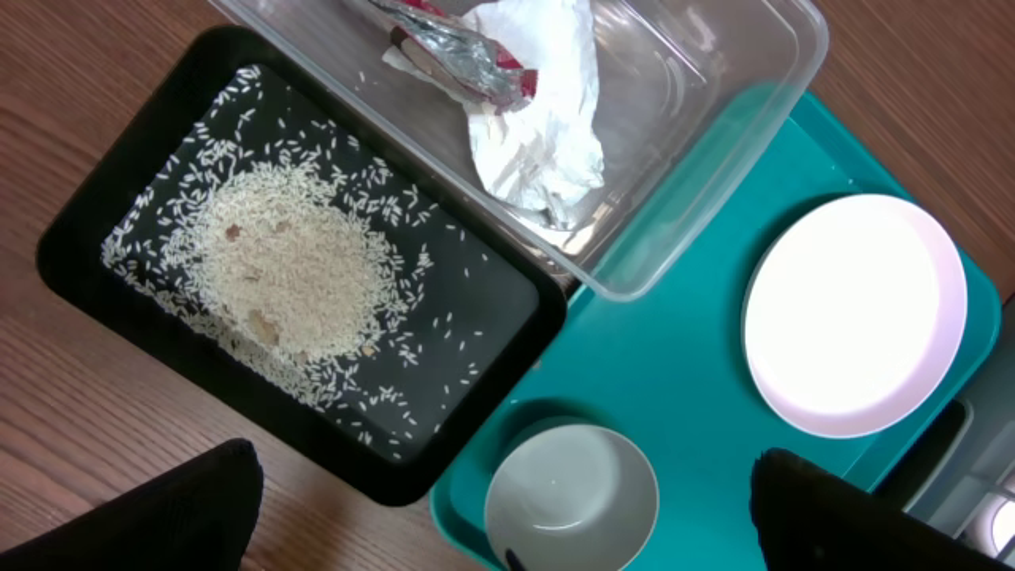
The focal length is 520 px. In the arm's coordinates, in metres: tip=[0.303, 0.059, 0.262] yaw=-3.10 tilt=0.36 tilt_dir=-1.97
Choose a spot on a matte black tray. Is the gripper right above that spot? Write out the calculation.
Matte black tray: pixel (478, 294)
Spot straight below the gripper: (446, 285)
Error right in the image ≈ 0.023 m
Error up in the image ≈ -0.006 m
Image right, in the arm's axes = (cos(yaw), sin(yaw)) = (cos(-3.10), sin(-3.10)) = (-0.999, -0.042)
Image up, in the arm's axes = (-sin(yaw), cos(yaw)) = (0.042, -0.999)
Move = error right · image right + error up · image up = 0.023 · (-0.999, -0.042) + (-0.006) · (0.042, -0.999) = (-0.023, 0.005) m
New position = tip + move = (0.303, 0.059) + (-0.023, 0.005) = (0.280, 0.064) m
Length of the move = √((-0.023)² + 0.005²) = 0.024 m
Lined up (within 0.02 m)? 0.024 ≥ 0.02, so no
